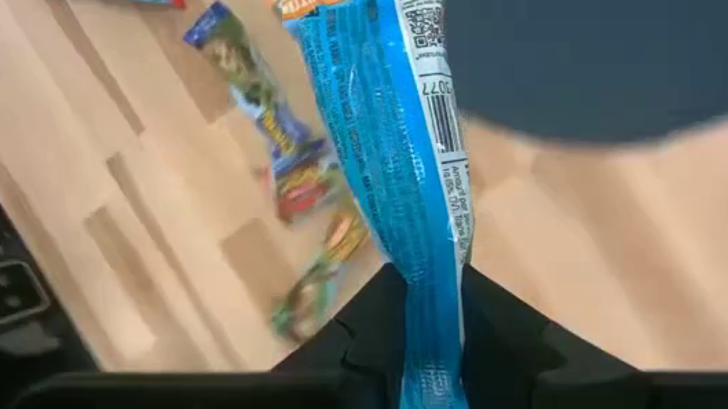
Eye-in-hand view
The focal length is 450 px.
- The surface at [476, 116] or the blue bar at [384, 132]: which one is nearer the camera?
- the blue bar at [384, 132]
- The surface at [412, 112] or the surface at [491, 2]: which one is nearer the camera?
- the surface at [412, 112]
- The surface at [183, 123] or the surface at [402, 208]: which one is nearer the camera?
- the surface at [402, 208]
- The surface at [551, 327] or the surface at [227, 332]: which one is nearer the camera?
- the surface at [551, 327]
